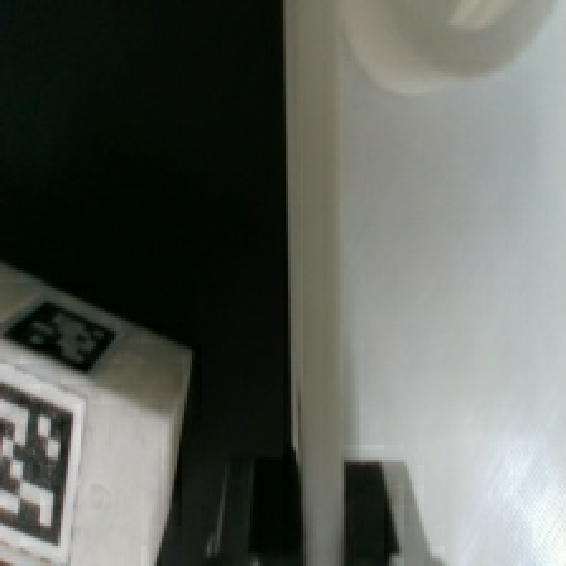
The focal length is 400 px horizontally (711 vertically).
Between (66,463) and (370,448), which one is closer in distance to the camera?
(66,463)

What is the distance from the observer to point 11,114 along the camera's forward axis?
11.1cm

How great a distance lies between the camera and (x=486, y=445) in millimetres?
126

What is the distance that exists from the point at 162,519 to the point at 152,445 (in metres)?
0.01

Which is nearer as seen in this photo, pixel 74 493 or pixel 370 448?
pixel 74 493

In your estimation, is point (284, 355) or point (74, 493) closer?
point (74, 493)

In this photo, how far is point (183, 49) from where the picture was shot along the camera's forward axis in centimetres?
11.1

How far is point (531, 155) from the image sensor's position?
0.384 feet

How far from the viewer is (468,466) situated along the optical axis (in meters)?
0.13

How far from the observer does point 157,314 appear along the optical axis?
0.12 metres

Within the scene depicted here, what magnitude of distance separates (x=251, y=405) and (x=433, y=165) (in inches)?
2.66

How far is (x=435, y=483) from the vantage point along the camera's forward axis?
0.415ft

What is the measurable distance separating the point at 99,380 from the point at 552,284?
0.13m

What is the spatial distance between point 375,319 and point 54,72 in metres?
0.10

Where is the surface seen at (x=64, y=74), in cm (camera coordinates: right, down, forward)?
(-6.2, -3.2, 11.1)

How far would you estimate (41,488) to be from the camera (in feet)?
0.32

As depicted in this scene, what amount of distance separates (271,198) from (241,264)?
0.56 inches

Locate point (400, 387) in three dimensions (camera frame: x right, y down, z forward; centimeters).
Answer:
(3.5, 1.9, 12.3)

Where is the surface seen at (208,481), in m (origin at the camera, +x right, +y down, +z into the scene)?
(-0.025, 0.036, 0.125)

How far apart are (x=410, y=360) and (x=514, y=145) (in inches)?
1.81

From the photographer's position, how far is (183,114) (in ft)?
0.37
